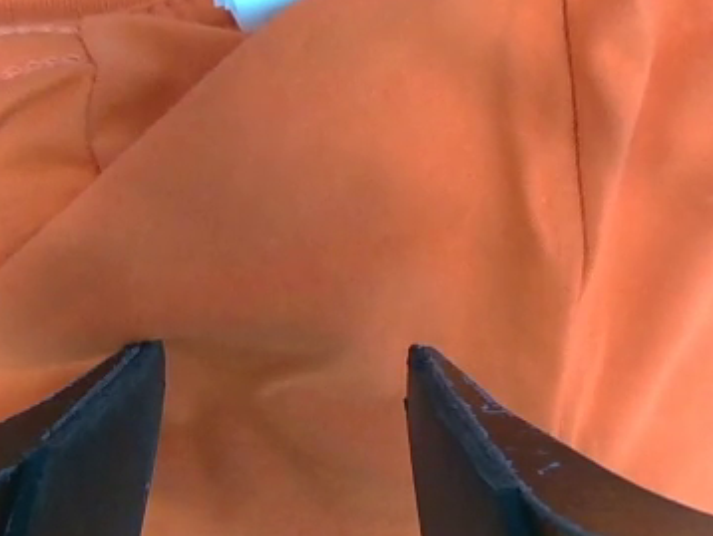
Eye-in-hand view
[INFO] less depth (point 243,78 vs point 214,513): Point 243,78
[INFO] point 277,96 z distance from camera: 14 cm
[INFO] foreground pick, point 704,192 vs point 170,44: Point 170,44
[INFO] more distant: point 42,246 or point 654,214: Point 654,214
